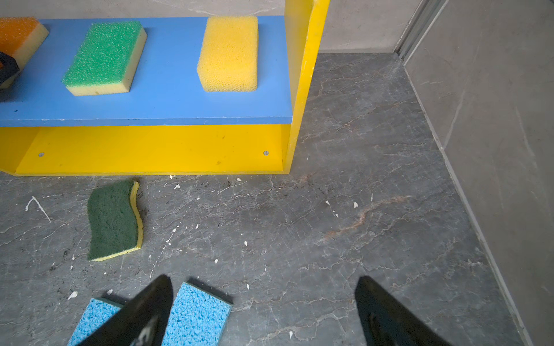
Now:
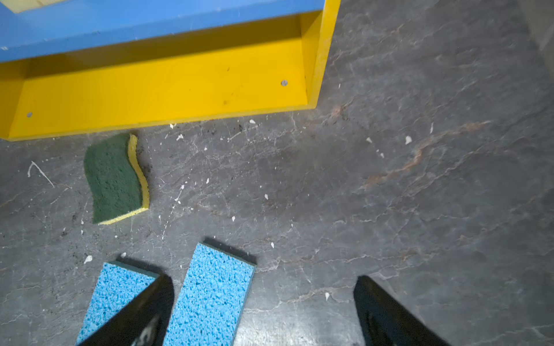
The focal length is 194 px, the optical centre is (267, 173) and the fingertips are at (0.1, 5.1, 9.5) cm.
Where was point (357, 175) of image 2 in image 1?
[318, 229]
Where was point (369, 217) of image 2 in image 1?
[326, 265]
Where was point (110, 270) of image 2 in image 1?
[96, 305]
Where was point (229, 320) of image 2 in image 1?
out of view
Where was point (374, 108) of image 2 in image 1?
[332, 178]
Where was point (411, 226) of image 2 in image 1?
[357, 274]
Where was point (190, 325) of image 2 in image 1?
out of view
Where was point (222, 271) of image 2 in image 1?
[202, 309]
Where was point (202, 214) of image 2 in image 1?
[188, 256]
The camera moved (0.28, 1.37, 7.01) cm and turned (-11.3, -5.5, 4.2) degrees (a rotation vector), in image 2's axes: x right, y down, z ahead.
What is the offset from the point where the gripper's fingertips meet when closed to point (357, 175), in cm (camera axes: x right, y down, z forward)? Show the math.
Same point in image 1: (318, 229)
Lens distortion: small
Corrected for the turn = (318, 229) rotated by (11.3, 5.5, -4.2) degrees = (339, 186)
Disparity in x = 339 − 357 = -18 px
Pixels from centre = 339 − 267 = 72 px
Depth = (focal length × move right − pixels from centre × move ahead) / disparity = (194 × 0.28 − 72 × 7.01) / (-18) = (54.32 − 504.72) / (-18) = -450.4 / (-18) = 25.0 cm
Right of the camera ≈ 11.8 cm
Down from the camera ≈ 0.2 cm
Offset = (right, down, depth) − fingertips = (11.8, 0.2, 25.0) − (0.1, 5.1, 9.5) = (11.7, -4.9, 15.5) cm
Between the fingers? no
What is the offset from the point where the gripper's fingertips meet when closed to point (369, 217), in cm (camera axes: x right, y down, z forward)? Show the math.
Same point in image 1: (326, 265)
Lens distortion: small
Corrected for the turn = (326, 265) rotated by (11.3, 5.5, -4.2) degrees = (347, 219)
Disparity in x = 347 − 369 = -22 px
Pixels from centre = 347 − 267 = 80 px
Depth = (focal length × move right − pixels from centre × move ahead) / disparity = (194 × 0.28 − 80 × 7.01) / (-22) = (54.32 − 560.8) / (-22) = -506.48 / (-22) = 23.0 cm
Right of the camera ≈ 12.2 cm
Down from the camera ≈ 4.9 cm
Offset = (right, down, depth) − fingertips = (12.2, 4.9, 23.0) − (0.1, 5.1, 9.5) = (12.1, -0.2, 13.5) cm
Between the fingers? no
